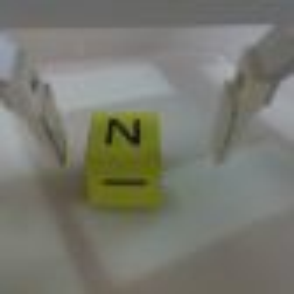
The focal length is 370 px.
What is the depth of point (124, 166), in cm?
15.5
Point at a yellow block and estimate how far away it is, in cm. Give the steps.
Location: (127, 176)
Edges: (85, 159), (159, 159)
Apparent size = 159 - 85 = 74 px
Real size ≈ 3.1 cm
Distance = focal length * real size / apparent size = 370 * 3.1 / 74 = 15.5 cm
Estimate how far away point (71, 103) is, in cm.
24.2
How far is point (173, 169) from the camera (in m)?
0.196
